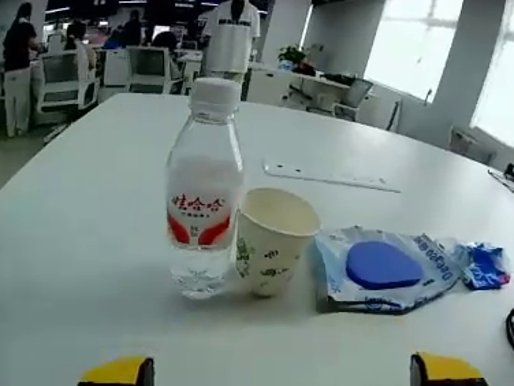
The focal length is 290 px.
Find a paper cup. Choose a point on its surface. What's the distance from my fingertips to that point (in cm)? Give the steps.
Where the fingertips would meet: at (276, 344), depth ≈ 12.4 cm
Paper cup: at (272, 241), depth ≈ 22.0 cm
Forward = object depth - fingertip depth = 22.0 - 12.4 = 9.6 cm
Right of the fingertips ≈ -0.5 cm
Down from the fingertips ≈ -4.4 cm
Straight-line distance = √(forward² + right² + down²) = √(9.6² + (-0.5)² + (-4.4)²) = 10.6 cm
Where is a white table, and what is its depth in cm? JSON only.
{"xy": [41, 277], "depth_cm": 20.6}
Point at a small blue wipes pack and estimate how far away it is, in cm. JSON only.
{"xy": [484, 264], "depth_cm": 38.8}
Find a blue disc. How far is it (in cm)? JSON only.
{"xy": [386, 267], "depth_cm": 32.3}
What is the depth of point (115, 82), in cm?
369.7
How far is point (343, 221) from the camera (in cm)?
41.4
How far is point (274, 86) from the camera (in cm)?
300.1
